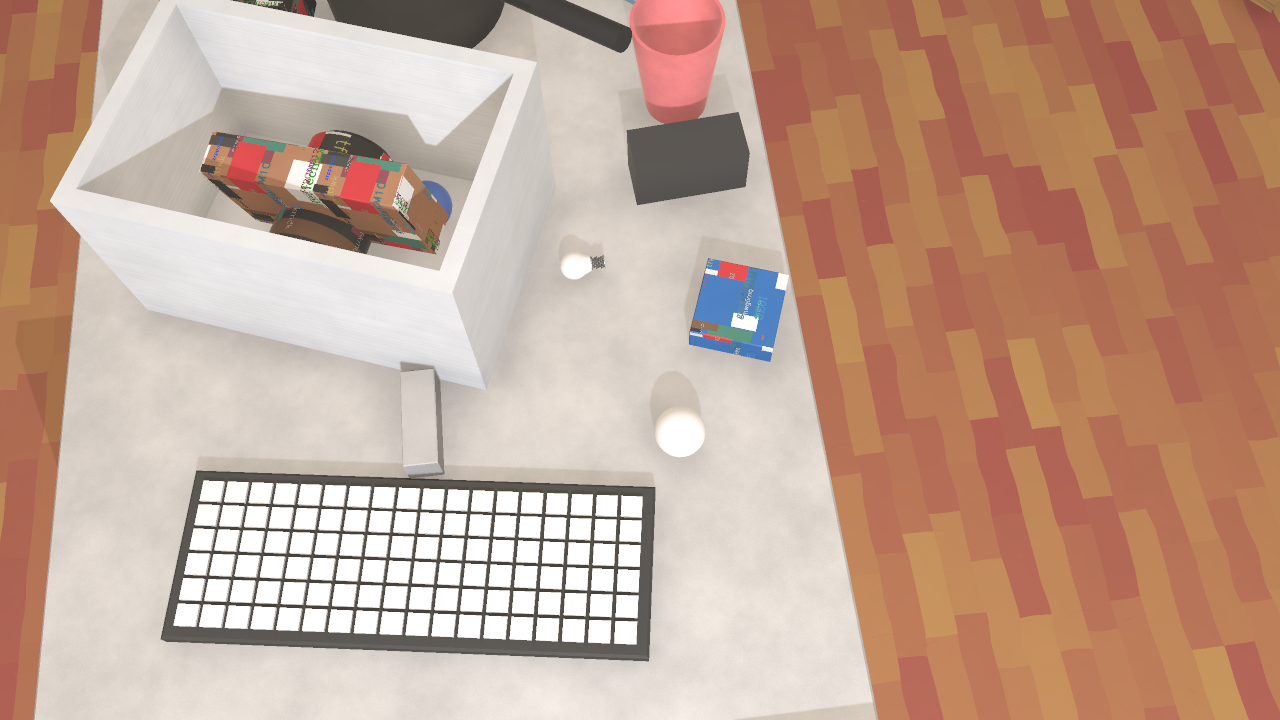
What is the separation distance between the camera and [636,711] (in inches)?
32.51

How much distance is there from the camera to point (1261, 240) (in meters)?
1.738

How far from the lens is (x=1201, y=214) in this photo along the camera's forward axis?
69.24 inches

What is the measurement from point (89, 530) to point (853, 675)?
0.592 m

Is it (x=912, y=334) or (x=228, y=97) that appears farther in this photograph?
(x=912, y=334)

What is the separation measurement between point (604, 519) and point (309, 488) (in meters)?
0.228

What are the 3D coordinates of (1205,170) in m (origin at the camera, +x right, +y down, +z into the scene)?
(0.883, -0.296, 1.791)

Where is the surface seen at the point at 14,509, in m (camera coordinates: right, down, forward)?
(-0.868, 0.207, 1.592)

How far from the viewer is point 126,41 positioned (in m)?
1.084

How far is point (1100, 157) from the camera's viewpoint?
1804 millimetres

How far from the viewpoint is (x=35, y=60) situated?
75.35 inches

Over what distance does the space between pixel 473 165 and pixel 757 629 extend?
454mm

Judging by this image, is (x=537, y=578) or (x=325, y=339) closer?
(x=537, y=578)

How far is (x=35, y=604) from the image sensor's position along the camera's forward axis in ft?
5.040

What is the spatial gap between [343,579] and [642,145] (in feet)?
1.393

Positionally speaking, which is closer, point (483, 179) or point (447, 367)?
point (483, 179)

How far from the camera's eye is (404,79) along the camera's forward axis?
0.896 m
